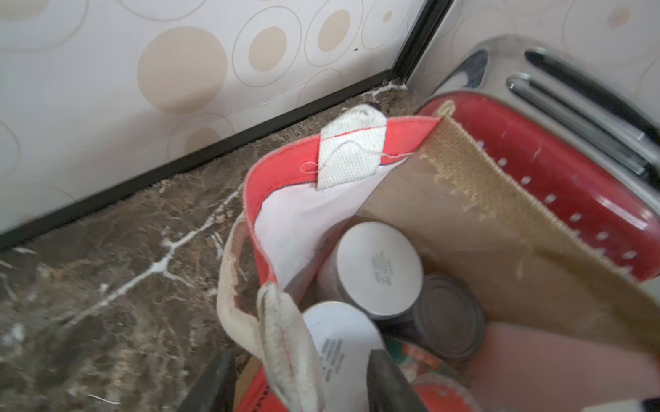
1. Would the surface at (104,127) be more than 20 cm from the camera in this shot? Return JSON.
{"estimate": true}
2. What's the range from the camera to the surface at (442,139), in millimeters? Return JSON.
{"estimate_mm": 218}
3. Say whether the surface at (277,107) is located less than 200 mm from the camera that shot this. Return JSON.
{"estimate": false}
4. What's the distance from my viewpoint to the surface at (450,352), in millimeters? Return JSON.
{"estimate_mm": 267}
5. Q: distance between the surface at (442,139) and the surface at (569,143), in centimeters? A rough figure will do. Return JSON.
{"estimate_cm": 12}
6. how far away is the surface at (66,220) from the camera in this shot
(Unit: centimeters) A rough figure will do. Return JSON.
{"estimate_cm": 30}
